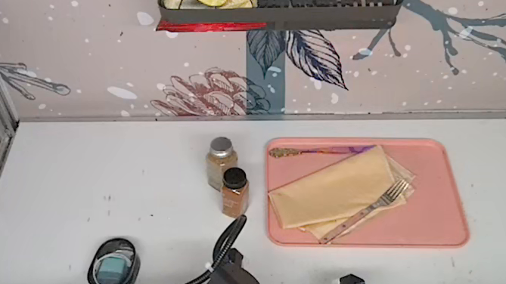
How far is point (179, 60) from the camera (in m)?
1.16
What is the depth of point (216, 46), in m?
1.14
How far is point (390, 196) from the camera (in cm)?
107.8
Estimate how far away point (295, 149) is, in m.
1.16
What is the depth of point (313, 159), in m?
1.15
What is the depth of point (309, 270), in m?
0.98
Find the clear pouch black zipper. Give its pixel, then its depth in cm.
(113, 267), 96.2 cm
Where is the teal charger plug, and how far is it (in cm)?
(111, 271), 95.7 cm
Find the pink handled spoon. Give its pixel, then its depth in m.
(284, 152), 1.162 m
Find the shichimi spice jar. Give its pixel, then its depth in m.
(222, 157), 1.038 m
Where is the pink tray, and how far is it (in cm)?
(322, 191), 109.2 cm
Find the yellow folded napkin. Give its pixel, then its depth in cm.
(324, 191), 109.2 cm
